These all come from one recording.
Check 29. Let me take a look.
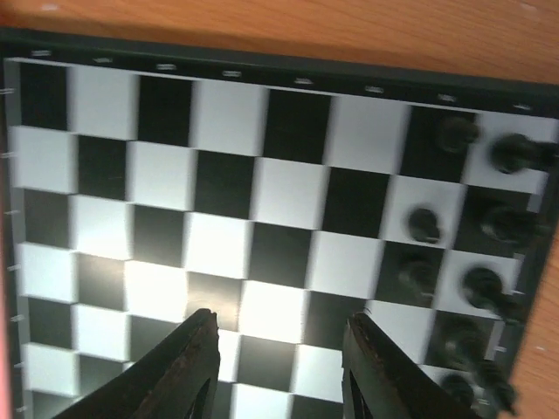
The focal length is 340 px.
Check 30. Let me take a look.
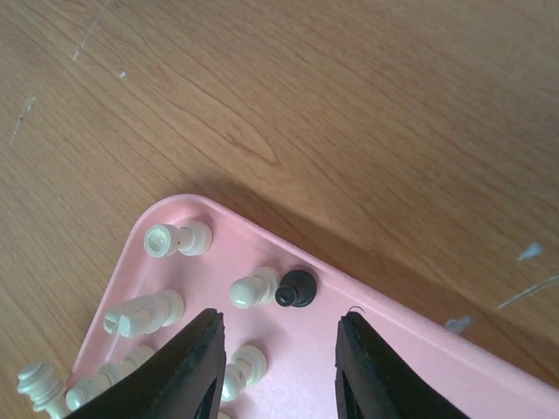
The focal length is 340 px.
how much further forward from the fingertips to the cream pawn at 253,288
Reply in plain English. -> The cream pawn at 253,288 lies ahead of the gripper tips, along the gripper axis, by 33 millimetres.
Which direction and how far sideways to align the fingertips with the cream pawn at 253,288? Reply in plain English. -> The lateral shift required before the jaws line up with the cream pawn at 253,288 is 12 millimetres to the left.
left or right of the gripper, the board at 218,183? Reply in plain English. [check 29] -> For alignment with the board at 218,183, the direction of travel is left.
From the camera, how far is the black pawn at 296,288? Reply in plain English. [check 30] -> From where the picture was taken, the black pawn at 296,288 is about 133 millimetres away.
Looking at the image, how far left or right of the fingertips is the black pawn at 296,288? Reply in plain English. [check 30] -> Relative to the jaws, the side-to-side position of the black pawn at 296,288 is 5 millimetres to the right.
